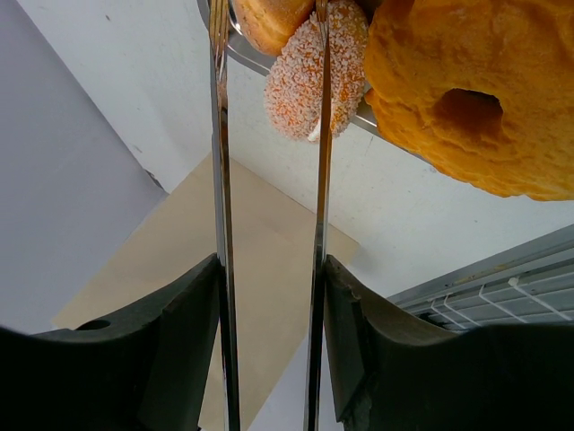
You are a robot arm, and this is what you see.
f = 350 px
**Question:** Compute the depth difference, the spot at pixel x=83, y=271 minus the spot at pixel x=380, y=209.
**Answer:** 59.5 centimetres

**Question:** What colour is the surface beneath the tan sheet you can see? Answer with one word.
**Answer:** White

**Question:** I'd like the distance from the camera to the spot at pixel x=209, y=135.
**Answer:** 50.5 centimetres

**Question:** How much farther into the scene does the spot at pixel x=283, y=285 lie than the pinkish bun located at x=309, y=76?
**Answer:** 29.4 centimetres

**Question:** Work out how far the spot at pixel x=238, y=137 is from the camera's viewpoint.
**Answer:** 45.7 centimetres

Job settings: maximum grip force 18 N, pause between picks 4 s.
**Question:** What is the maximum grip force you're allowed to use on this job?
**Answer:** 18 N

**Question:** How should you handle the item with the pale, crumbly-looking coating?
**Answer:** Grip it gently around its sides so you don't squash it or rub off the coating.

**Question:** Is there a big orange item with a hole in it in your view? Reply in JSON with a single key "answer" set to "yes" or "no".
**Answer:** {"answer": "yes"}

